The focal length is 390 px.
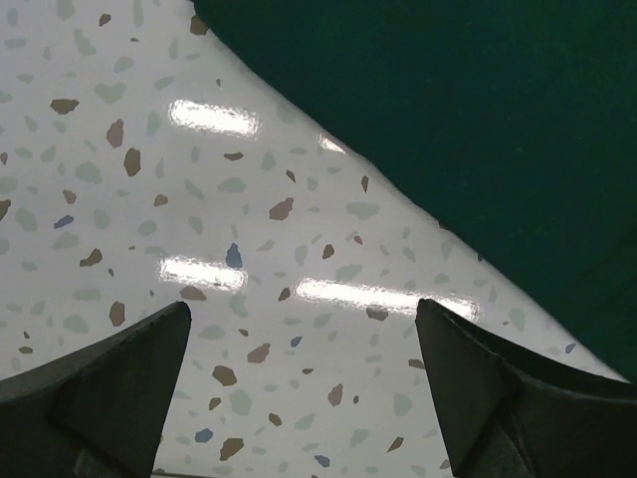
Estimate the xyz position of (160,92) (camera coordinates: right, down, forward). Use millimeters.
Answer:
(-120, -109, 281)

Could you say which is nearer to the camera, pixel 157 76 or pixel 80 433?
pixel 80 433

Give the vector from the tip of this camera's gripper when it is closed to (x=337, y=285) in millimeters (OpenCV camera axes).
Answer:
(19, 10, 164)

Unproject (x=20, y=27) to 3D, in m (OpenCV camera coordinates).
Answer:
(-0.212, -0.150, 0.268)

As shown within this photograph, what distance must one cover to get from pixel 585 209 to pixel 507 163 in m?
0.07

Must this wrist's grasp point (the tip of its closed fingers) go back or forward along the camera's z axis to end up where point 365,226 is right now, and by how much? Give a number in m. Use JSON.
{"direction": "forward", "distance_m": 0.158}

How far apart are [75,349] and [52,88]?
0.650ft

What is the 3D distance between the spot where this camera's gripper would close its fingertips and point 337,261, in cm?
16.2

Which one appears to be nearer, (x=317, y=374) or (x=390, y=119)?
(x=390, y=119)

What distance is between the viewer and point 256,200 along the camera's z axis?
297 mm

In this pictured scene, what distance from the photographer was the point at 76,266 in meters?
0.30

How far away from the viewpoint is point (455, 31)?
28.2cm

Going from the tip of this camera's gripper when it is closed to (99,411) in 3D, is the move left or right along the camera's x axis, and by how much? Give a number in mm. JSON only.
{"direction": "left", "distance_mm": 43}

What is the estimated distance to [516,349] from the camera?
0.311ft

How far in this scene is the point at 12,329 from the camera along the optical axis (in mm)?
300

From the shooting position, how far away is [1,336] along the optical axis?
301 mm

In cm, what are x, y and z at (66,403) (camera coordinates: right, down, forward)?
(-5.1, 3.2, 7.5)

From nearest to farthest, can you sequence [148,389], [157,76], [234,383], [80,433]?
[80,433], [148,389], [157,76], [234,383]

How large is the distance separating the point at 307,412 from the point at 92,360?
26.9 centimetres

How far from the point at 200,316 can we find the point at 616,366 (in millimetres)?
360

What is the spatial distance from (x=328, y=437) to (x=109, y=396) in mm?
281

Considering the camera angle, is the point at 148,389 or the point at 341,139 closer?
the point at 148,389

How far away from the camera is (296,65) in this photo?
28.2 cm

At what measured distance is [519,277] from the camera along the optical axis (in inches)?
12.53

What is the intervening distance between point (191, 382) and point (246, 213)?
0.15 metres

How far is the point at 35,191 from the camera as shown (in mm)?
286

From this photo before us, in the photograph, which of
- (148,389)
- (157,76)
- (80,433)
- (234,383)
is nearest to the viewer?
(80,433)
